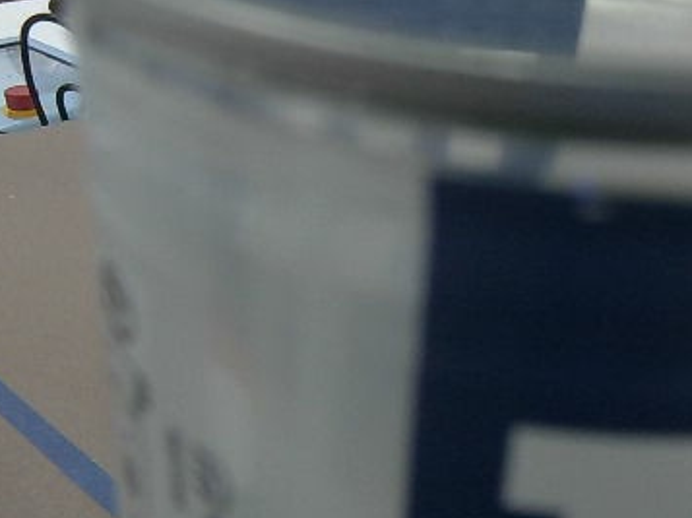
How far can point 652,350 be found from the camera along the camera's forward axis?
0.081 m

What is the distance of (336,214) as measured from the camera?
0.081 m

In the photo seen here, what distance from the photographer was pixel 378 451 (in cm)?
8.3

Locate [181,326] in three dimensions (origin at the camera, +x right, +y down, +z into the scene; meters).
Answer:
(-0.017, 0.007, 0.095)

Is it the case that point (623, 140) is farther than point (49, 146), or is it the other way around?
point (49, 146)

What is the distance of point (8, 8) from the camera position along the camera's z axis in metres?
1.190

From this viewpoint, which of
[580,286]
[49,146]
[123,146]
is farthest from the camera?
[49,146]

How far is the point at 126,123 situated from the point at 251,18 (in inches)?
0.81

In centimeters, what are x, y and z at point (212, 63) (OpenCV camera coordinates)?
(-1.3, -2.0, 9.0)

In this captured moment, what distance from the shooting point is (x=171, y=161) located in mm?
94

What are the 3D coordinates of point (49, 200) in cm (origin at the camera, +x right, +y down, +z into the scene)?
(-16.0, -3.2, 49.3)

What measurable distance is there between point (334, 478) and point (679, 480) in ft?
0.109

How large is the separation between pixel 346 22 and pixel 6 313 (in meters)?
0.276

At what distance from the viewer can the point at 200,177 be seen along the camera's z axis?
9.1 cm

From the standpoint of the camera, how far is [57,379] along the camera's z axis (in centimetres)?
35.9

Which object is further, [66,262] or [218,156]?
[66,262]

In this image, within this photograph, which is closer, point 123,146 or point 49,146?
point 123,146

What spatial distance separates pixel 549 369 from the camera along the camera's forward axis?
79 mm

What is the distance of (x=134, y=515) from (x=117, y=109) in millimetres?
218

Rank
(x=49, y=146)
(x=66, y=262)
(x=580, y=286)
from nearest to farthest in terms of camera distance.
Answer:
1. (x=580, y=286)
2. (x=66, y=262)
3. (x=49, y=146)

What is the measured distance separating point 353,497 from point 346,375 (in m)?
0.012

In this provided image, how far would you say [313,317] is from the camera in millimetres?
83
